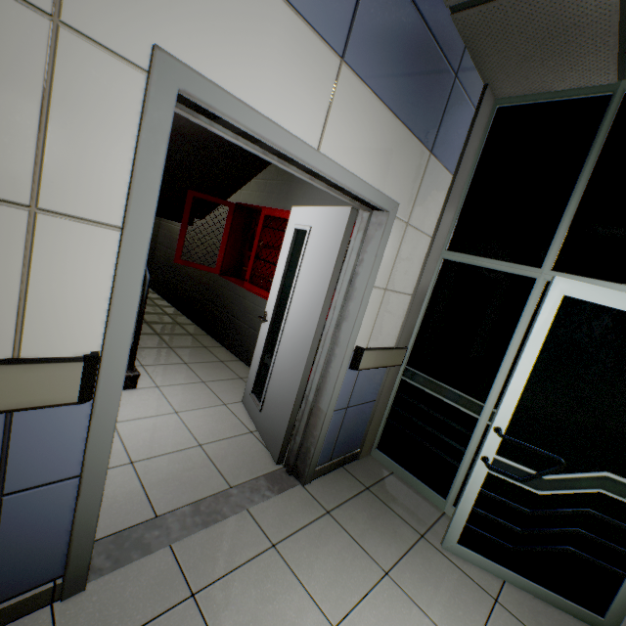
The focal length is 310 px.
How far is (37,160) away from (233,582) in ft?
6.53

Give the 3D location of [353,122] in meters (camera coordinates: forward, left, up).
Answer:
(1.64, -0.21, 1.00)

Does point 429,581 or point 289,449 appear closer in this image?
point 429,581

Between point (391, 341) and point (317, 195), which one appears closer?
point (391, 341)

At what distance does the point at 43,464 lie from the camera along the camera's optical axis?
3.79 feet

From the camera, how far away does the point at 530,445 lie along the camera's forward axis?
1.89 meters

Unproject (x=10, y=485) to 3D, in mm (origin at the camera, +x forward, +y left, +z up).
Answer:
(1104, 1067, -609)

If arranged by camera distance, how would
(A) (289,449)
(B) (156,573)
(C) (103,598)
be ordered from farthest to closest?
1. (A) (289,449)
2. (B) (156,573)
3. (C) (103,598)

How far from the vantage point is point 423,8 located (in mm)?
1713

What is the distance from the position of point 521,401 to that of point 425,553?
1214mm

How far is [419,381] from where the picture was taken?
281cm

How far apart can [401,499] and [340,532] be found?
734 mm

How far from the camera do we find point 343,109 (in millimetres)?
1566

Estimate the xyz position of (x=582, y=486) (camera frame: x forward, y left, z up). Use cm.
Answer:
(189, -163, -105)

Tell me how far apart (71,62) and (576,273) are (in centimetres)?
279

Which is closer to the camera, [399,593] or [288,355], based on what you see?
[399,593]

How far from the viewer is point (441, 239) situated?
2664mm

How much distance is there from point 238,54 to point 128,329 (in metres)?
1.10

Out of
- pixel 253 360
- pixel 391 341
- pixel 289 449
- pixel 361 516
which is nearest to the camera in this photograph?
pixel 361 516

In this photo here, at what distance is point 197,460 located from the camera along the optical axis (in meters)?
2.36

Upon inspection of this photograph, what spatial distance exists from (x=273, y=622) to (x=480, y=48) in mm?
3507

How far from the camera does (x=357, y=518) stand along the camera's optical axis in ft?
7.37

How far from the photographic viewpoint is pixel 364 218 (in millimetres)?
2133
